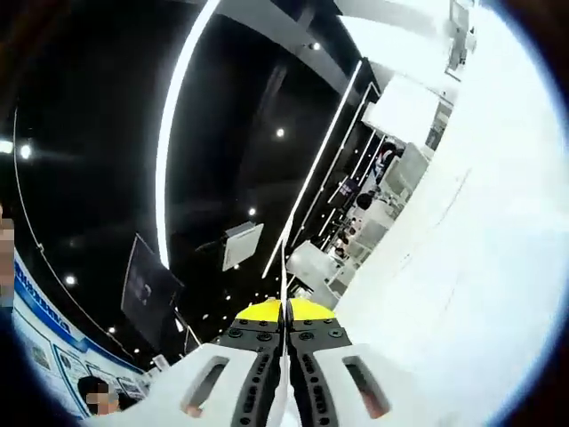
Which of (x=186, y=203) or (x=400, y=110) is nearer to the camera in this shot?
(x=400, y=110)

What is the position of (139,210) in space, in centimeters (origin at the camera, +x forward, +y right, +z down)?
(193.4, -193.2, -7.8)

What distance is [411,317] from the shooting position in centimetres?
17.9

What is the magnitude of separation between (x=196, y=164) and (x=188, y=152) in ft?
0.740

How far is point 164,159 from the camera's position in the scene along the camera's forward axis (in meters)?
1.471

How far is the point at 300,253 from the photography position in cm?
698.8

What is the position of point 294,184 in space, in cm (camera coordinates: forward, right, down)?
(435.7, 22.9, -74.3)

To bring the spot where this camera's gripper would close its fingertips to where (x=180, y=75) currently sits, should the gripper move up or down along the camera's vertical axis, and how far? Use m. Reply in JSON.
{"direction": "up", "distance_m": 1.247}

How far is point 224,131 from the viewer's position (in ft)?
7.433

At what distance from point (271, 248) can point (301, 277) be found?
239.9cm

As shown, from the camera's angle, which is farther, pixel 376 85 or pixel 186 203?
pixel 376 85

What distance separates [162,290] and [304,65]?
3.400m

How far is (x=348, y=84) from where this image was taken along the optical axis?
3.361 metres

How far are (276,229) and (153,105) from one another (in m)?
4.029

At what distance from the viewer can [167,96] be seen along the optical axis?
3.665 feet

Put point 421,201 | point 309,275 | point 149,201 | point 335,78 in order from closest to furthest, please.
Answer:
point 421,201 < point 149,201 < point 335,78 < point 309,275

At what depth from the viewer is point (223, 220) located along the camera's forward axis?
329.9 centimetres

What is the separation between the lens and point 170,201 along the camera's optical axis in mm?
2237

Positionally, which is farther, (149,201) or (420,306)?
(149,201)

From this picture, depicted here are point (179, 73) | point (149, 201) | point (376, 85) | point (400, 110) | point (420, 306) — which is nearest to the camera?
point (420, 306)

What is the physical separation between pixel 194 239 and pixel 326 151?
3816 millimetres

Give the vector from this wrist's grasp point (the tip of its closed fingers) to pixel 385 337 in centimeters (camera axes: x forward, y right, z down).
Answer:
(7.3, 13.4, 12.1)

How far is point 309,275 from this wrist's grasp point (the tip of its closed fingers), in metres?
7.004

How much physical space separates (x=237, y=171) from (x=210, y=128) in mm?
936

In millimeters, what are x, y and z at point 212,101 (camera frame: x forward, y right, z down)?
(1855, -878, -1395)

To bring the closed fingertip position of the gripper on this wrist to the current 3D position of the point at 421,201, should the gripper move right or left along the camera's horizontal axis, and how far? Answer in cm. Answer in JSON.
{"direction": "right", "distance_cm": 45.3}

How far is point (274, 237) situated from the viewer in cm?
505.0
